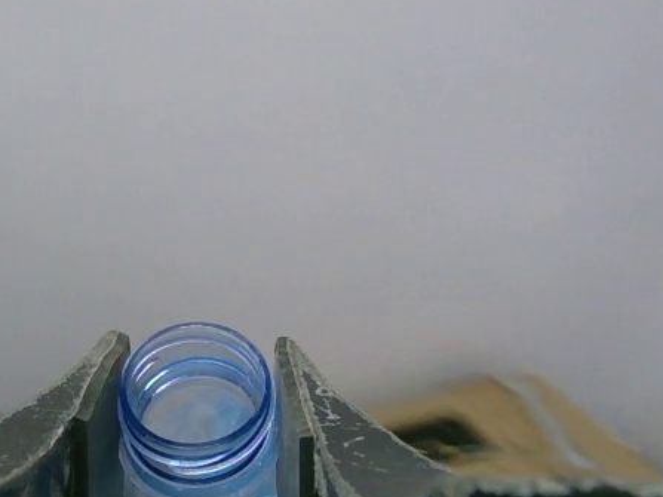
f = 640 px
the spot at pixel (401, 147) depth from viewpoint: 66 cm
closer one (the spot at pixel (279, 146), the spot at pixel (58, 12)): the spot at pixel (58, 12)
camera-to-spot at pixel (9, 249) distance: 52 cm
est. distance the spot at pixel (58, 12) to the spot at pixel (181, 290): 27 cm
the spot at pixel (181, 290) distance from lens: 61 cm
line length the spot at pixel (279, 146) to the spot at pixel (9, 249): 26 cm
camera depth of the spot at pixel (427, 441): 69 cm
